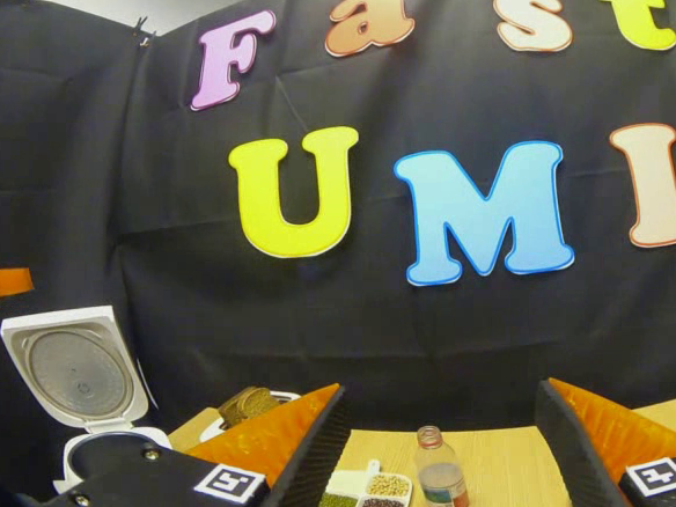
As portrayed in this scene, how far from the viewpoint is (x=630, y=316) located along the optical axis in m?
0.565

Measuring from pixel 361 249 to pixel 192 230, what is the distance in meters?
0.438

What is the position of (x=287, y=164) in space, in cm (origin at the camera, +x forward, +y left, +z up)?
(82.2, 12.1, 22.2)

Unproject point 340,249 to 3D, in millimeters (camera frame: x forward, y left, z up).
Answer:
(791, -5, 9)

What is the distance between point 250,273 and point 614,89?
3.124 ft

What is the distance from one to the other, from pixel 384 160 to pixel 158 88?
2.319 ft

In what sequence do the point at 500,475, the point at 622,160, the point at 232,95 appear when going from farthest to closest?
the point at 232,95 → the point at 622,160 → the point at 500,475

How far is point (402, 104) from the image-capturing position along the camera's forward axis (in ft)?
2.417

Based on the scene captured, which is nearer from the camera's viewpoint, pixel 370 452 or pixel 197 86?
pixel 370 452

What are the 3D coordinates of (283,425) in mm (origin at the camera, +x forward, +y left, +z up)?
(120, 24, -69)

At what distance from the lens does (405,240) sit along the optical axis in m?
0.743

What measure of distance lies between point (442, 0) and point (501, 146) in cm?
47.7

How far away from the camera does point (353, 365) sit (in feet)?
2.607

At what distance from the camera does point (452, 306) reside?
713 mm

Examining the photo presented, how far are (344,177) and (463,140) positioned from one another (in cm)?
26.5

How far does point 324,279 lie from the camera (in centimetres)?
80.6

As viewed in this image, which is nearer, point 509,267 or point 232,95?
point 509,267

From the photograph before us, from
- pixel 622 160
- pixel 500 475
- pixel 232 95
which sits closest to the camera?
pixel 500 475

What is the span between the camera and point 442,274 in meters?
0.716

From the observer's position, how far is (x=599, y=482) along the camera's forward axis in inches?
2.34

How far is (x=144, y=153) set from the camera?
0.877 metres

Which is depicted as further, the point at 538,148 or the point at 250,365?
the point at 250,365

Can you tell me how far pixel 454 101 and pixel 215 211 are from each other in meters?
0.617
